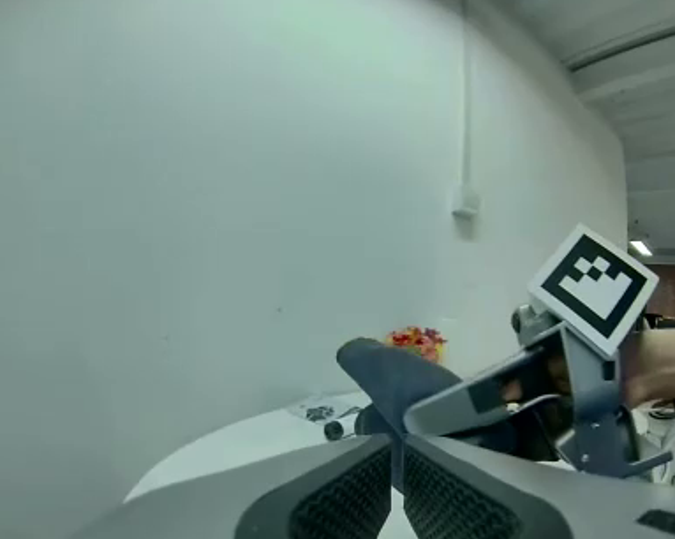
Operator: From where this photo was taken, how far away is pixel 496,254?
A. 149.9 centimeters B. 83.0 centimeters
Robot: B
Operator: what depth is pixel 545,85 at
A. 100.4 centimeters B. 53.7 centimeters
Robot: A
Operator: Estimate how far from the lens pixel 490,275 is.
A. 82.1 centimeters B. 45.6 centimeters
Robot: A
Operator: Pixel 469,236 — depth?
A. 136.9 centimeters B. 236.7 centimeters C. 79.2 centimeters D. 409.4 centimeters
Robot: C
